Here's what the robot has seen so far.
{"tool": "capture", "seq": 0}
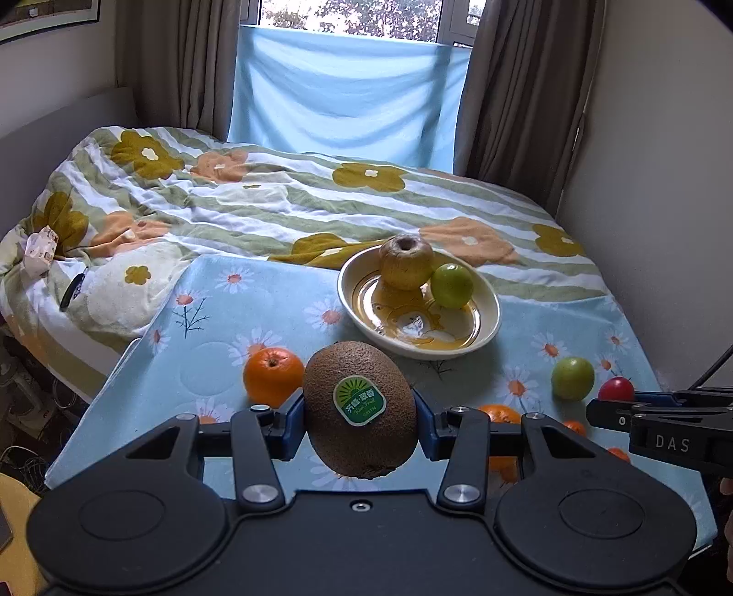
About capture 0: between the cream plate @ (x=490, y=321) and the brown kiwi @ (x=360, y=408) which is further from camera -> the cream plate
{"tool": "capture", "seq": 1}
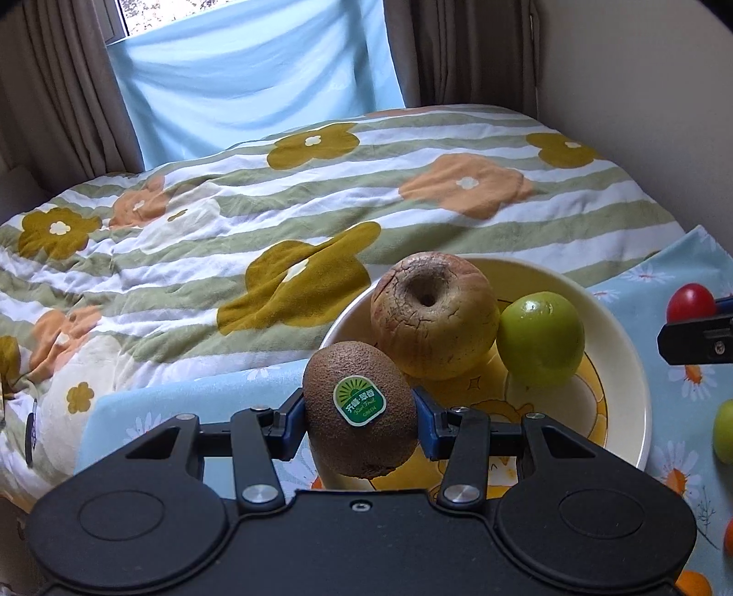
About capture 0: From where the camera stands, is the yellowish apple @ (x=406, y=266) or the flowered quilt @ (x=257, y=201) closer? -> the yellowish apple
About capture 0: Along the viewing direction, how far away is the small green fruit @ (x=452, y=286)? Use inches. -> 15.4 inches
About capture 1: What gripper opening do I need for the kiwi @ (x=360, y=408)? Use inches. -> 1.6 inches
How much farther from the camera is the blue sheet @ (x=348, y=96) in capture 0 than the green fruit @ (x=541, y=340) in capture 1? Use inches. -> 46.8 inches
